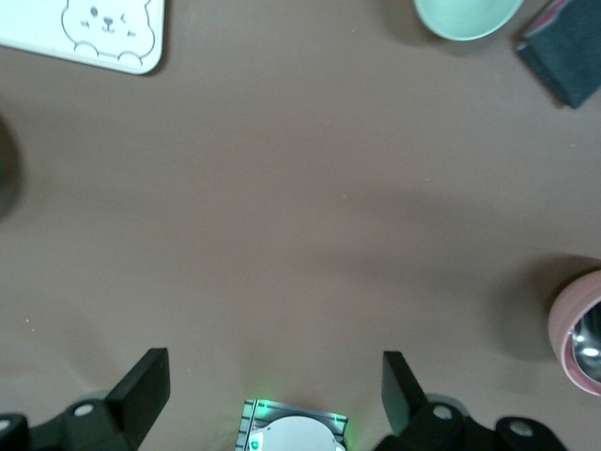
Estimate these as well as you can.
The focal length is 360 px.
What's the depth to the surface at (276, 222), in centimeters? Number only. 53.8
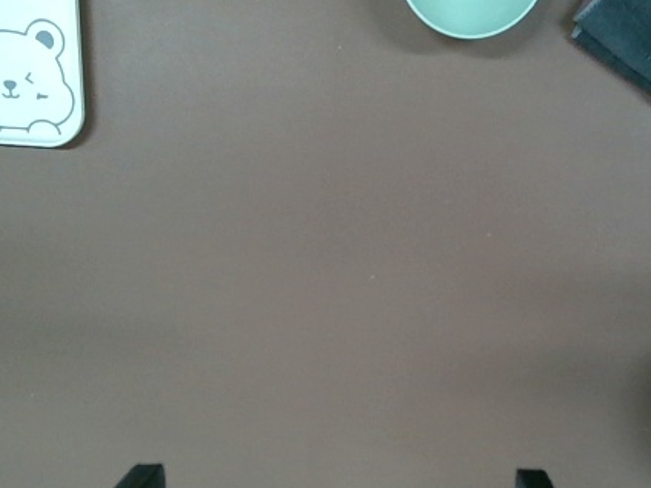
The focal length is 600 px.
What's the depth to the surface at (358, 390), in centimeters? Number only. 59.5
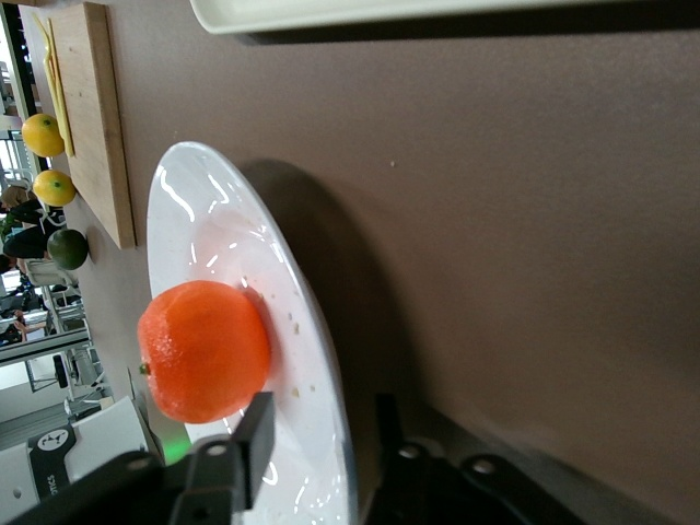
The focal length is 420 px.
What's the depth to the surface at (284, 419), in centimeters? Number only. 23.0
